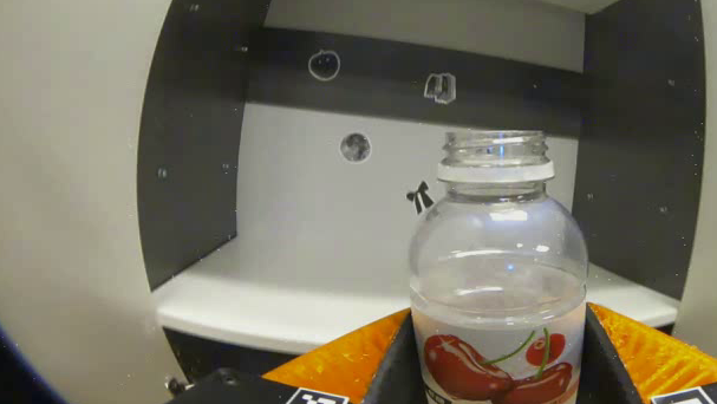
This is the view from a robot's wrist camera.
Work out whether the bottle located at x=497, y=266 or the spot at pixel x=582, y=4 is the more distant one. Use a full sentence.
Of the bottle located at x=497, y=266 and the spot at pixel x=582, y=4, the one farther from the camera is the spot at pixel x=582, y=4.
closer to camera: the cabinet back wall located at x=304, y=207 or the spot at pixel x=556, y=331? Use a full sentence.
In the comparison between the cabinet back wall located at x=304, y=207 and the spot at pixel x=556, y=331, the closer to the camera is the spot at pixel x=556, y=331.
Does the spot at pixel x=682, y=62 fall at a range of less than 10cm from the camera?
Nope.
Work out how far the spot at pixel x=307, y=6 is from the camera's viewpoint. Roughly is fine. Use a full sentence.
The distance from the camera to the spot at pixel x=307, y=6 is 44cm.
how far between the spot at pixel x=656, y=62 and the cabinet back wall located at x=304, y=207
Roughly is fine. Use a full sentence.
A straight line from the spot at pixel x=656, y=62 to the cabinet back wall located at x=304, y=207 would be 47cm long.
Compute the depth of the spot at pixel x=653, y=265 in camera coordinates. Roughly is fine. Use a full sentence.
The depth of the spot at pixel x=653, y=265 is 30cm.
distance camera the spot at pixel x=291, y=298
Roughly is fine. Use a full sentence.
By my estimate, the spot at pixel x=291, y=298 is 34cm from the camera.
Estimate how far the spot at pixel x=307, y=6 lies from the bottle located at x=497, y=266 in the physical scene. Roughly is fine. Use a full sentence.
A straight line from the bottle located at x=497, y=266 to the spot at pixel x=307, y=6 would be 47cm long.
